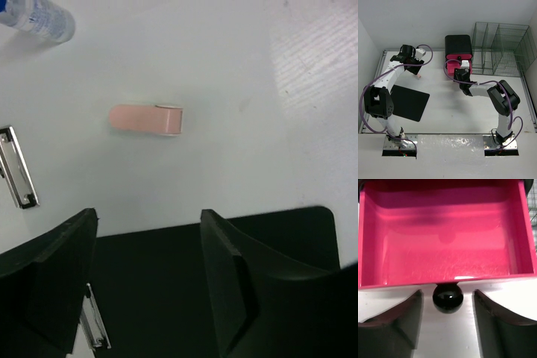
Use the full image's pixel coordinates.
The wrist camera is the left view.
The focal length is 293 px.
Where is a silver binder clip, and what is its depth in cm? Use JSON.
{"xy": [13, 166], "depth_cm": 33.6}
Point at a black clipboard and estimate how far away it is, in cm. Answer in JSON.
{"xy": [172, 283], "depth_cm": 33.1}
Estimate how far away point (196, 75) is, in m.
0.268
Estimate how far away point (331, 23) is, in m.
0.235
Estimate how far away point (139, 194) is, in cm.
31.1
